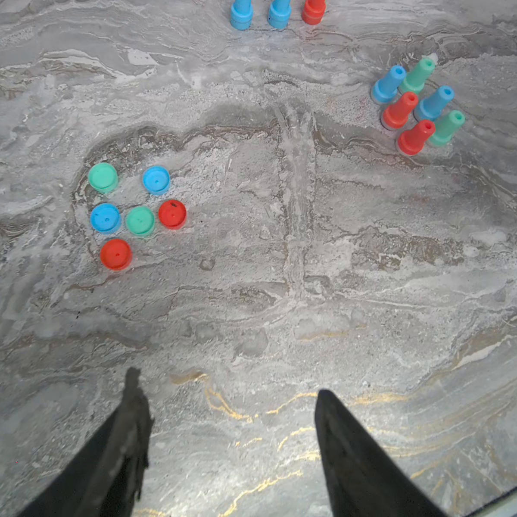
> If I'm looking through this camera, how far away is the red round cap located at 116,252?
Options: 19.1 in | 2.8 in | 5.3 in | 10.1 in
10.1 in
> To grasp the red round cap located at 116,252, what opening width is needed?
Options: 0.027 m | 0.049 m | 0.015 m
0.027 m
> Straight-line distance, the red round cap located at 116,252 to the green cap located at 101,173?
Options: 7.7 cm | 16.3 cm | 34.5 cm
7.7 cm
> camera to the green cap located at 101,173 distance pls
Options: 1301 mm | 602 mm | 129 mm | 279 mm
279 mm
